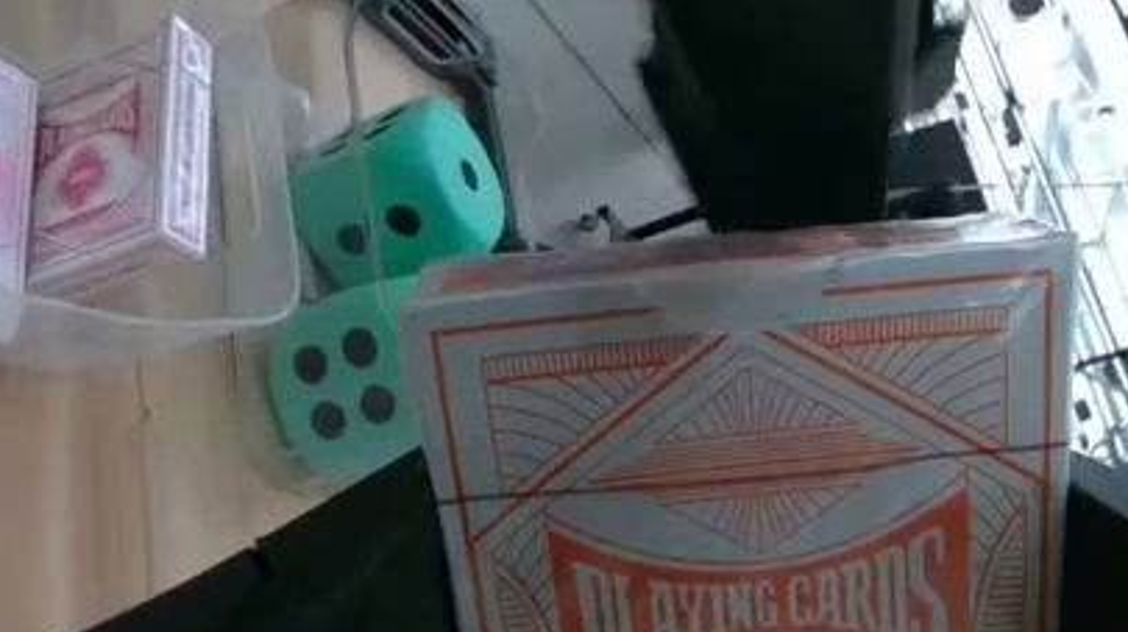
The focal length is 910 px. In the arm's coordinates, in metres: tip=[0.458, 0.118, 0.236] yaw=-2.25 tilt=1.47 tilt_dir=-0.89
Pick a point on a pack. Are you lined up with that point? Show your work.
Pack: pixel (747, 558)
Where the gripper would land if lowered straight down: left of the image
Offset right in the image ~ -0.007 m (as if seen from straight overhead; perspective puts the point's pixel right of the landing spot)
Offset up in the image ~ -0.018 m
Image right, in the arm's axes = (cos(yaw), sin(yaw)) = (cos(-2.25), sin(-2.25)) = (-0.628, -0.778)
Image up, in the arm's axes = (-sin(yaw), cos(yaw)) = (0.778, -0.628)
Move = offset right * image right + offset up * image up = -0.007 * (-0.628, -0.778) + (-0.018) * (0.778, -0.628) = (-0.010, 0.017) m
Target = tip + move = (0.458, 0.118) + (-0.010, 0.017) = (0.448, 0.135) m
Length of the move = sqrt((-0.010)**2 + 0.017**2) = 0.01972 m
Lined up (within 0.02 m)? 0.01972 < 0.02, so yes
